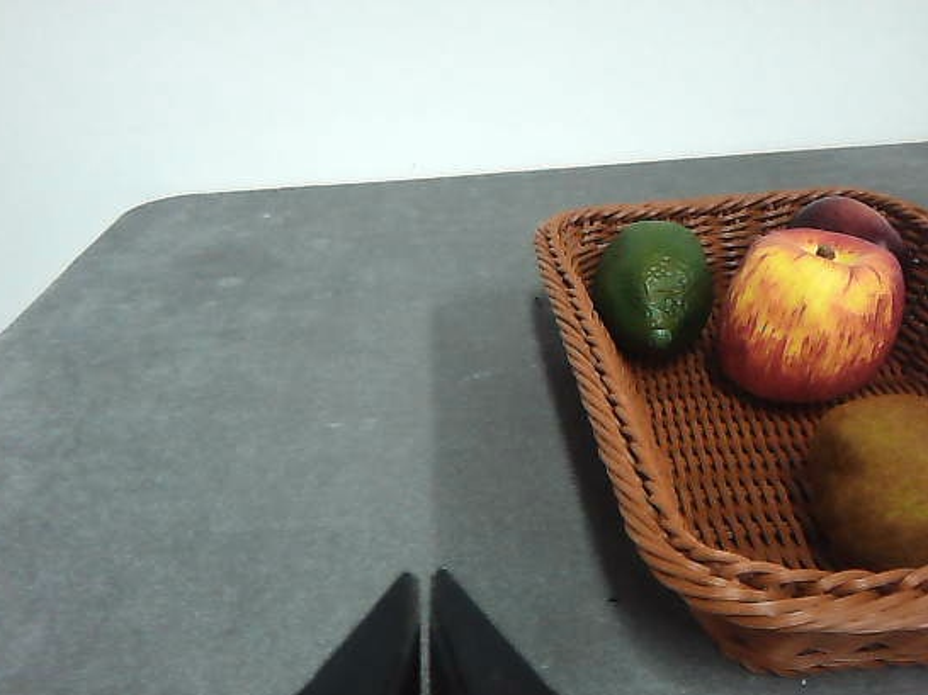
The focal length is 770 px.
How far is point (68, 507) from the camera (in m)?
0.330
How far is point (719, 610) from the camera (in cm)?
19.1
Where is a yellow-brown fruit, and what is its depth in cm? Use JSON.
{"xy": [891, 483], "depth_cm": 23.7}
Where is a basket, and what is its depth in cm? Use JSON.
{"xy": [670, 510], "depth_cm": 21.7}
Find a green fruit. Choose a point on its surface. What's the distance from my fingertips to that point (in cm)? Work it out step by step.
Where the fingertips would meet: pixel (432, 594), depth ~ 12.3 cm
Green fruit: pixel (651, 286), depth ~ 35.2 cm
Forward = object depth - fingertip depth = 35.2 - 12.3 = 22.9 cm
Right of the fingertips ~ 10.2 cm
Down from the fingertips ~ -8.6 cm
Distance = sqrt(forward**2 + right**2 + down**2) = sqrt(22.9**2 + 10.2**2 + (-8.6)**2) = 26.5 cm
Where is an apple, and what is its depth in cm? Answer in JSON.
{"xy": [808, 315], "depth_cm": 30.3}
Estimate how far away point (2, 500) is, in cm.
33.7
